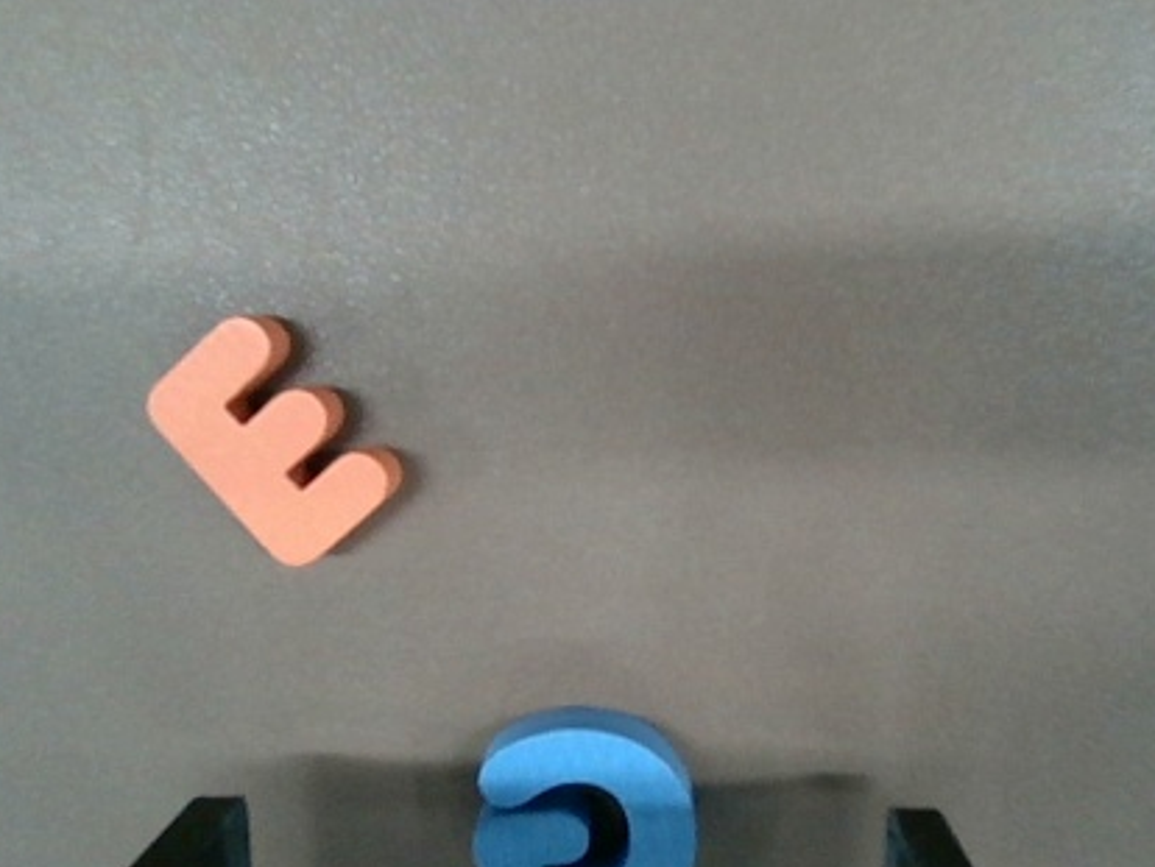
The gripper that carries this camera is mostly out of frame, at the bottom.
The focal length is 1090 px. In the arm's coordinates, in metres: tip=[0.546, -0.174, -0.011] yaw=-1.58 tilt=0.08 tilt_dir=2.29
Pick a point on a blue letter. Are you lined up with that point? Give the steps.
Blue letter: at (587, 821)
Spot straight below the gripper: (568, 858)
Gap right in the picture ≈ 0.004 m
Gap up in the picture ≈ 0.011 m
Picture right, in the arm's axes = (cos(yaw), sin(yaw)) = (cos(-1.58), sin(-1.58)) = (-0.009, -1.000)
Picture up, in the arm's axes = (-sin(yaw), cos(yaw)) = (1.000, -0.009)
Move = gap right × picture right + gap up × picture up = 0.004 × (-0.009, -1.000) + 0.011 × (1.000, -0.009) = (0.011, -0.004) m
Target = tip + move = (0.546, -0.174) + (0.011, -0.004) = (0.557, -0.178) m
Distance to move = √(0.011² + (-0.004)²) = 0.012 m
Lined up (within 0.02 m)? 0.012 < 0.02, so yes
